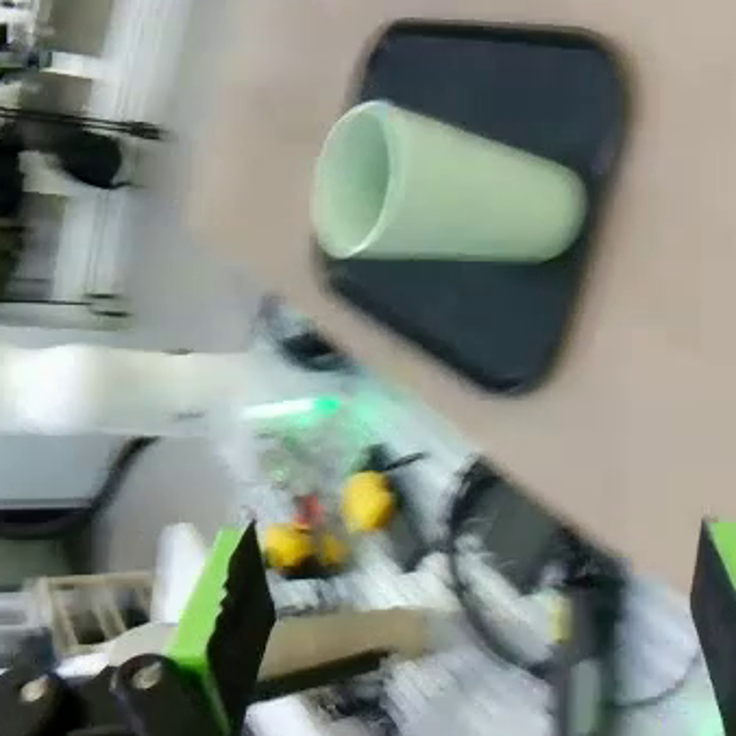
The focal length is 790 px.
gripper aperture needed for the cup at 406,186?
~8.0 centimetres
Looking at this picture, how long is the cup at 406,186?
~17.8 centimetres
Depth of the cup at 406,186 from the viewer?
~41.9 centimetres
